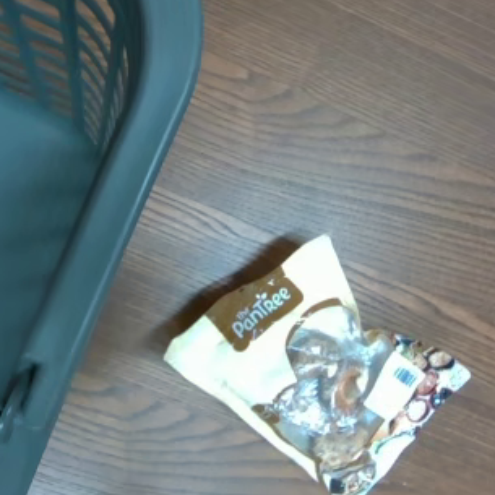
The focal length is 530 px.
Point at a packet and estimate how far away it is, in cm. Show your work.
Pixel: (336, 388)
Edge pixels: (236, 289), (408, 443)
Apparent size = √((408 − 236)² + (443 − 289)²) = 231 px
True size ≈ 19.5 cm
Distance = focal length × true size / apparent size = 530 × 19.5 / 231 = 44.7 cm
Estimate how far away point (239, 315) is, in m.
0.410
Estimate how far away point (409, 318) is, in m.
0.463
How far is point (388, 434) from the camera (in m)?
0.431
